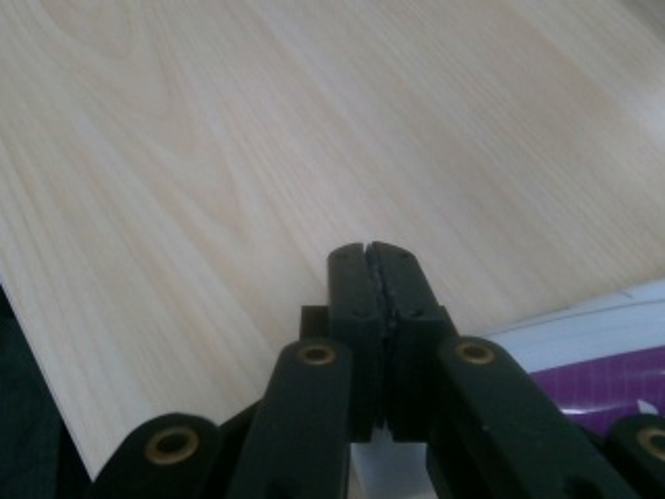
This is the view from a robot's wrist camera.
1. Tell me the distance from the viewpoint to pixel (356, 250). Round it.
about 4 in
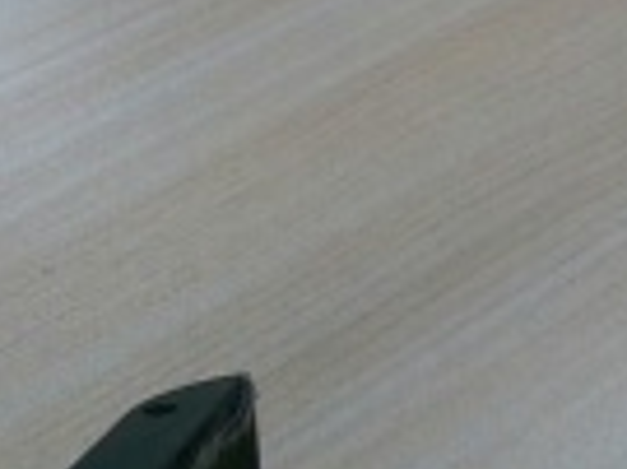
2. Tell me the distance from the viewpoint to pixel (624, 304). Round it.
about 5 in
